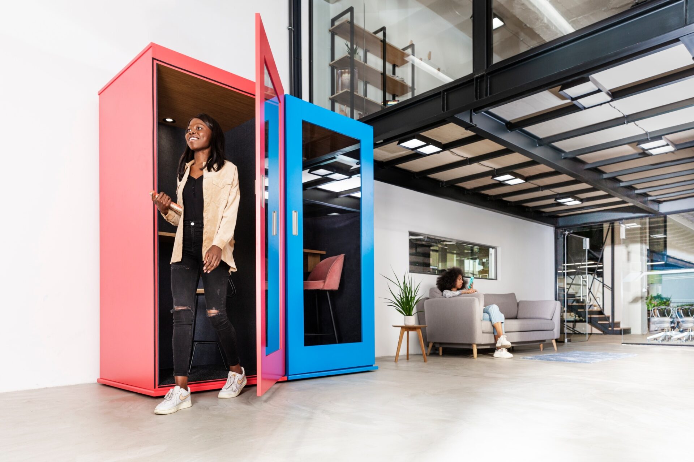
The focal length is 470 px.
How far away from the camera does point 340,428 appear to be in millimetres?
2166

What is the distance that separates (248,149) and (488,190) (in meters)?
5.17

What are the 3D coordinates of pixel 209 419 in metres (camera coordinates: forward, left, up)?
(2.32, 0.67, -0.92)

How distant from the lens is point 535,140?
5816mm

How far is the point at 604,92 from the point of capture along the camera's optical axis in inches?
177

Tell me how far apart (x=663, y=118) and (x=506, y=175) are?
2.21m

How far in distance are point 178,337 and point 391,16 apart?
13.7ft

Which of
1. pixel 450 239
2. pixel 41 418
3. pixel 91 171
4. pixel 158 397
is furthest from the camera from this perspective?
pixel 450 239

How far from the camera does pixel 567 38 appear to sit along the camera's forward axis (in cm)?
375

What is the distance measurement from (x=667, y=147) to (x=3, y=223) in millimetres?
7011

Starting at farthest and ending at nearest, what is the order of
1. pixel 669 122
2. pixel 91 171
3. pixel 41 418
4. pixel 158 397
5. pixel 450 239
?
1. pixel 450 239
2. pixel 669 122
3. pixel 91 171
4. pixel 158 397
5. pixel 41 418

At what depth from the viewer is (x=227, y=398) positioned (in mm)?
2854

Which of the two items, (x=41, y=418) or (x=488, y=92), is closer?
(x=41, y=418)

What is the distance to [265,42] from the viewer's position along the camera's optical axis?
2.93 meters

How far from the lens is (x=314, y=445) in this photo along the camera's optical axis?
1.89m

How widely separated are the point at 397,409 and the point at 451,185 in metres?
5.48

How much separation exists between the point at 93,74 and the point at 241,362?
2.57 metres

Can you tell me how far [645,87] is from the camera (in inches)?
171

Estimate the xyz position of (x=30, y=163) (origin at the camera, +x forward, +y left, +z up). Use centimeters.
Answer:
(336, 224, 48)

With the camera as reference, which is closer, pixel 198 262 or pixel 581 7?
pixel 198 262

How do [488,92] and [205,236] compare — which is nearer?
[205,236]

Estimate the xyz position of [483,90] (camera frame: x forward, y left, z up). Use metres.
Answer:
(4.30, -1.23, 1.27)

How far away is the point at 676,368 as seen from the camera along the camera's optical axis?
188 inches
